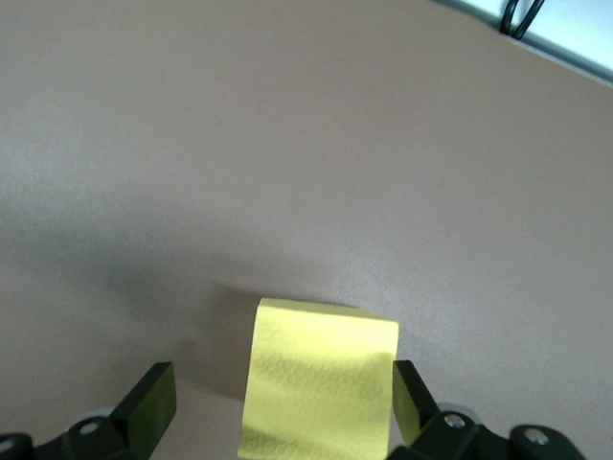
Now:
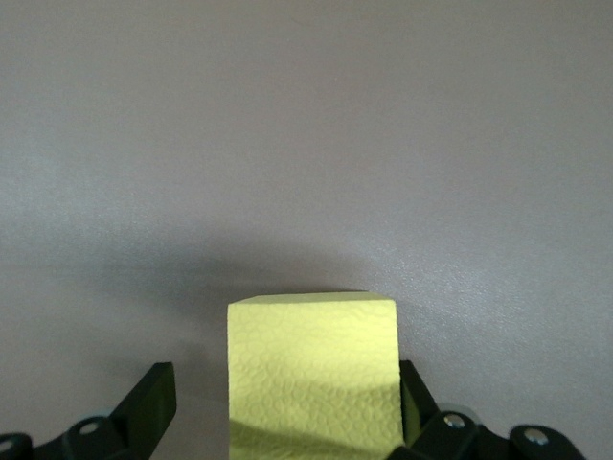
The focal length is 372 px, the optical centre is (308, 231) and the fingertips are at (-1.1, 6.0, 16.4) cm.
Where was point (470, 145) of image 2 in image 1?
[464, 196]
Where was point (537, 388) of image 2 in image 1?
[485, 410]
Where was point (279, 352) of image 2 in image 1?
[296, 353]
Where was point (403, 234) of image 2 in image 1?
[396, 263]
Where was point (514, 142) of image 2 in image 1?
[499, 201]
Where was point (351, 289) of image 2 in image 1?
[346, 304]
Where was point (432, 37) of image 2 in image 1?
[446, 97]
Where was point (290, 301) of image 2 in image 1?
[313, 310]
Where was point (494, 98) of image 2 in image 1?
[490, 160]
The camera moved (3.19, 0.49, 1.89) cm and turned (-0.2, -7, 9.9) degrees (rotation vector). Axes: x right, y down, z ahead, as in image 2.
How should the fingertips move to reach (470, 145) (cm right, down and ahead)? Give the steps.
In image 1: (464, 196)
Lens distortion: small
With the camera's turn undone = (464, 196) rotated by (0.2, 7, -9.9) degrees = (511, 161)
Shift in x = 511 - 470 = 41 px
Pixels from centre = 511 - 308 = 203 px
Depth = (focal length × move right - pixels from centre × move ahead) / shift = (372 × 3.19 - 203 × 1.89) / 41 = (1186.68 - 383.67) / 41 = 803.01 / 41 = 19.6 cm
Right of the camera = (x - centre x) × depth / focal length = (470 - 308) × 19.6 / 372 = 8.5 cm
Down from the camera = (y - centre y) × depth / focal length = (145 - 231) × 19.6 / 372 = -4.5 cm
Offset = (right, down, depth) - fingertips = (8.5, -4.5, 19.6) - (-1.1, 6.0, 16.4) = (9.6, -10.5, 3.2) cm
Between the fingers? no
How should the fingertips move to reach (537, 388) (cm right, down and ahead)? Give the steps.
In image 1: (485, 410)
Lens distortion: small
With the camera's turn undone = (485, 410) rotated by (0.2, 7, -9.9) degrees = (575, 382)
Shift in x = 575 - 537 = 38 px
Pixels from centre = 575 - 308 = 267 px
Depth = (focal length × move right - pixels from centre × move ahead) / shift = (372 × 3.19 - 267 × 1.89) / 38 = (1186.68 - 504.63) / 38 = 682.05 / 38 = 17.9 cm
Right of the camera ≈ 11.1 cm
Down from the camera ≈ 7.7 cm
Offset = (right, down, depth) - fingertips = (11.1, 7.7, 17.9) - (-1.1, 6.0, 16.4) = (12.2, 1.7, 1.5) cm
Between the fingers? no
